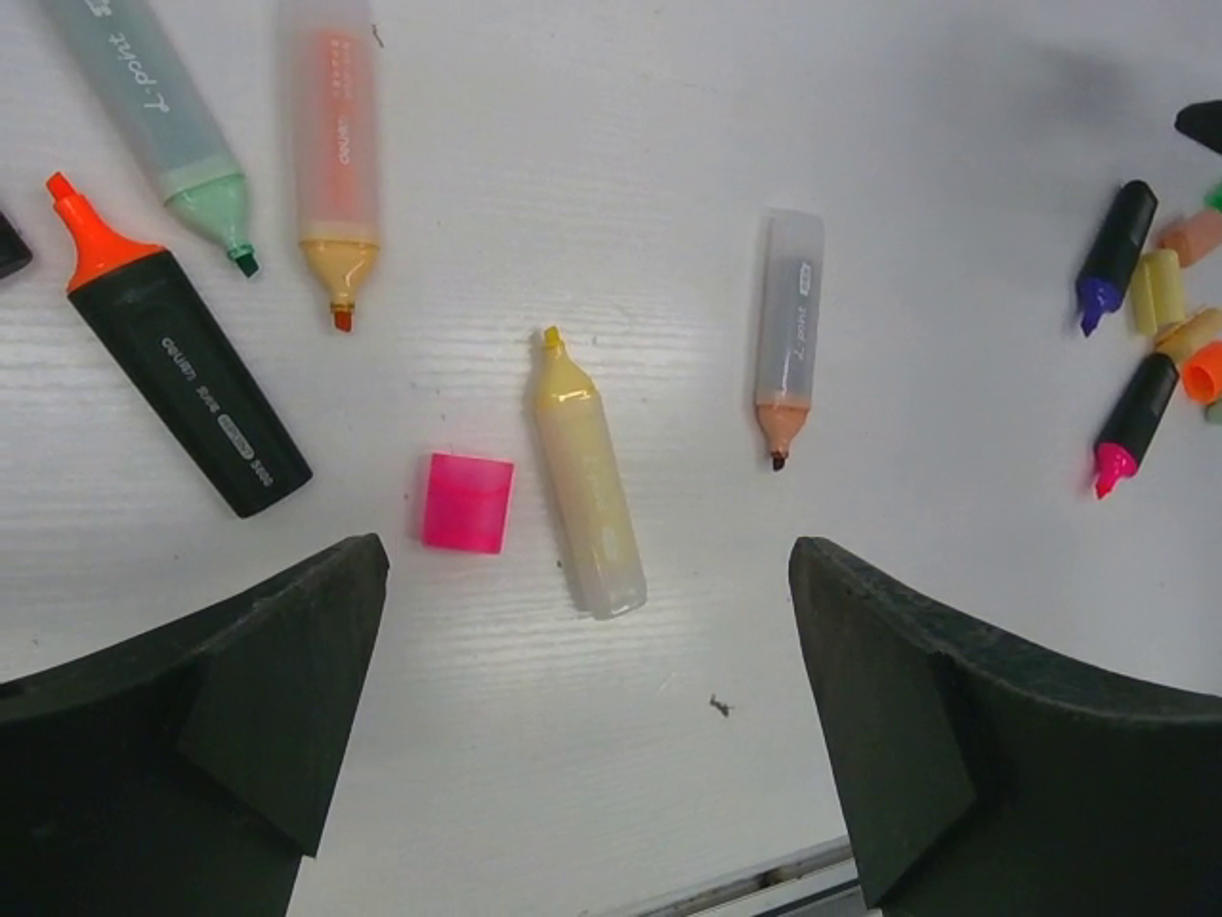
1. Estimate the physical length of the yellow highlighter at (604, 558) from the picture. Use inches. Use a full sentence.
At full length, the yellow highlighter at (604, 558) measures close to 4.0 inches.
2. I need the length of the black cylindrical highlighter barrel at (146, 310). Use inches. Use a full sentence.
The longest visible dimension of the black cylindrical highlighter barrel at (146, 310) is 2.8 inches.
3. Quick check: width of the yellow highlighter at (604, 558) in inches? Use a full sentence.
To grasp the yellow highlighter at (604, 558), the gripper must open about 0.9 inches.
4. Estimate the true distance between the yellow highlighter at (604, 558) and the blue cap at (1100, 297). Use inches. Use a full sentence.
As the crow flies, the yellow highlighter at (604, 558) to the blue cap at (1100, 297) is 12.0 inches.
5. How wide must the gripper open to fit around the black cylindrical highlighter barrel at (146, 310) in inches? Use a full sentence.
For the black cylindrical highlighter barrel at (146, 310), the width is 1.0 inches.
